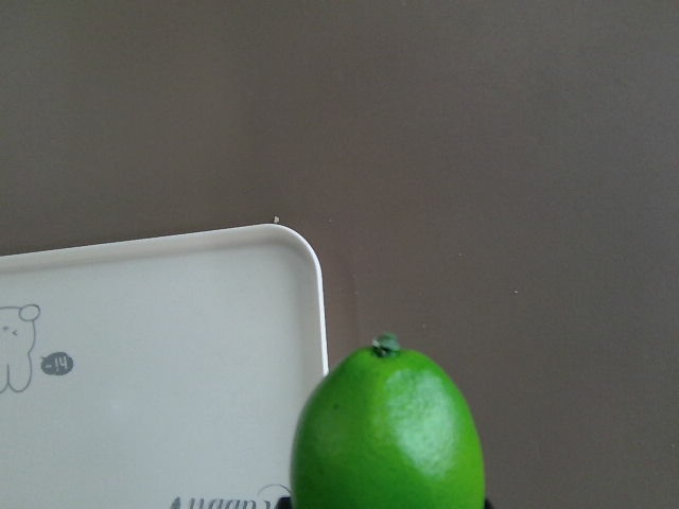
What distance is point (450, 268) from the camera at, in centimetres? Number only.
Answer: 28.2
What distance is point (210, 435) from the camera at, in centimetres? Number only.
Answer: 31.2
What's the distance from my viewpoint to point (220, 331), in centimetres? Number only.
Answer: 31.6
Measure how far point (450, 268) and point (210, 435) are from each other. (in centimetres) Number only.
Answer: 18.3
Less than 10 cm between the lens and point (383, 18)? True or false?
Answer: false
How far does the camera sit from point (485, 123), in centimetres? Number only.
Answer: 28.3
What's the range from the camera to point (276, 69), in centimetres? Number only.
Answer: 32.1
